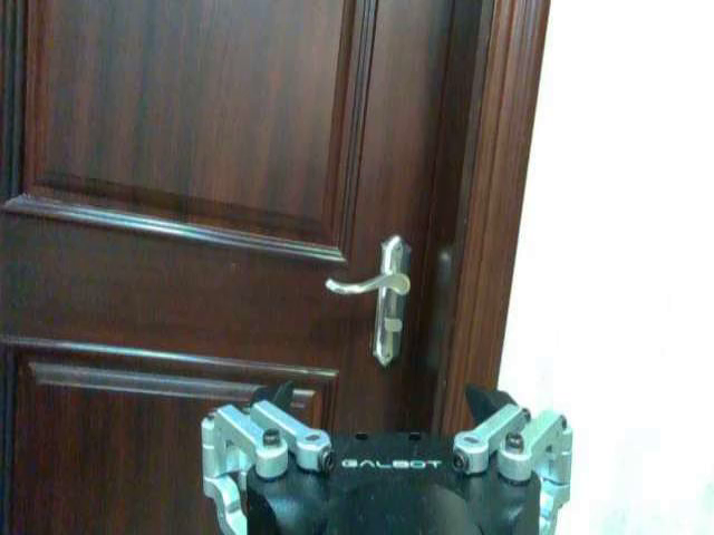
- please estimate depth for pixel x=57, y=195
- around 457mm
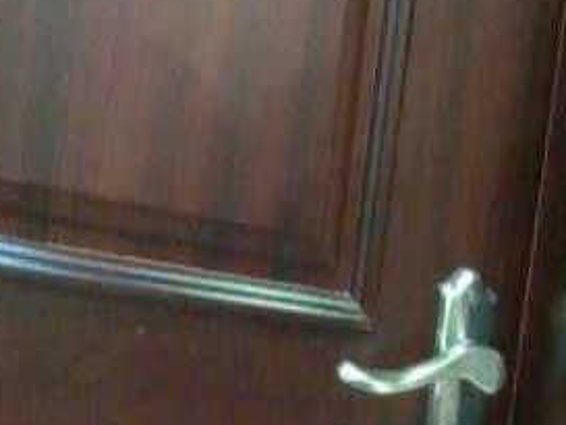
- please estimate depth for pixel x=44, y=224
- around 438mm
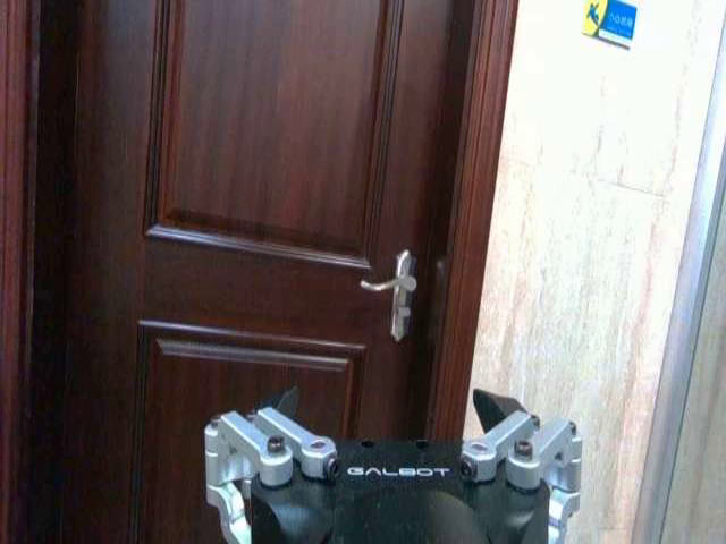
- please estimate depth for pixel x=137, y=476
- around 724mm
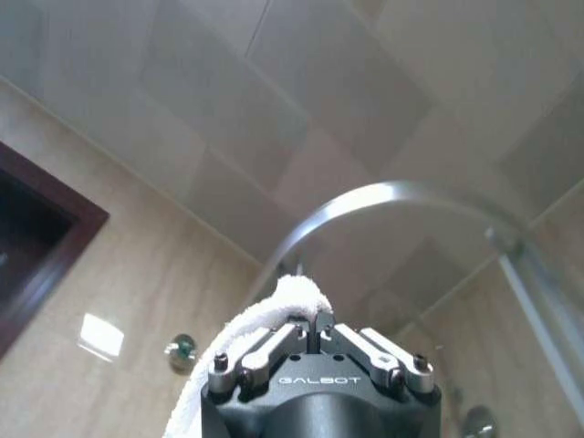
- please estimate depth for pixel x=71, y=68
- around 1026mm
